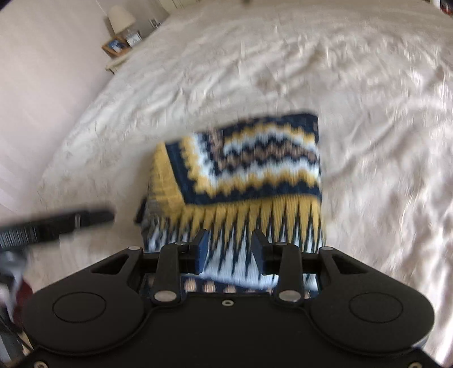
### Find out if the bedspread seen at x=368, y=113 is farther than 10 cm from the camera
yes

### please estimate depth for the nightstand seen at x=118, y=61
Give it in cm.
About 123.6 cm.

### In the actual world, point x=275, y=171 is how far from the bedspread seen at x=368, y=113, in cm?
approx 18.9 cm

